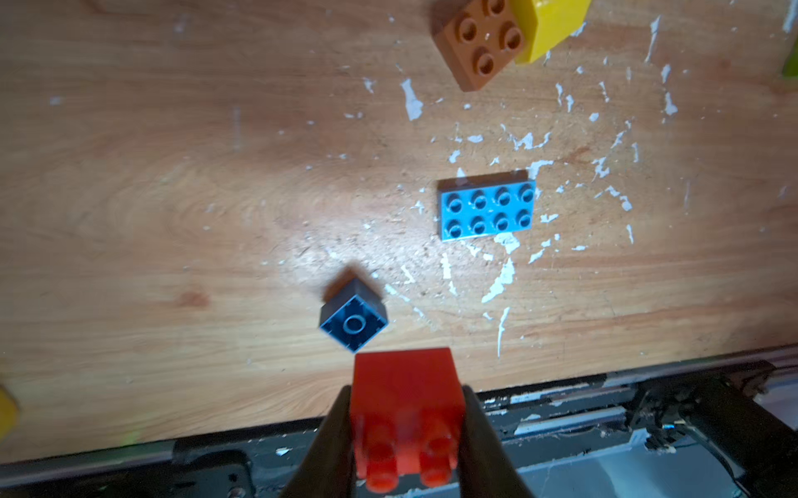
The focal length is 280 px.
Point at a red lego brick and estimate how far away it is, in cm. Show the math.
Location: (408, 401)
Opposite edges: (351, 424), (463, 417)
Apparent size = √((463 − 351)² + (424 − 417)²) = 112 px
Actual size ≈ 3.2 cm
Distance from the camera = focal length × actual size / apparent size = 280 × 3.2 / 112 = 8.0 cm
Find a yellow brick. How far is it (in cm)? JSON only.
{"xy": [550, 19], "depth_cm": 13.0}
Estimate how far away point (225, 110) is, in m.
0.141
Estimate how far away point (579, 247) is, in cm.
21.8
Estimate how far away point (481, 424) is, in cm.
7.3
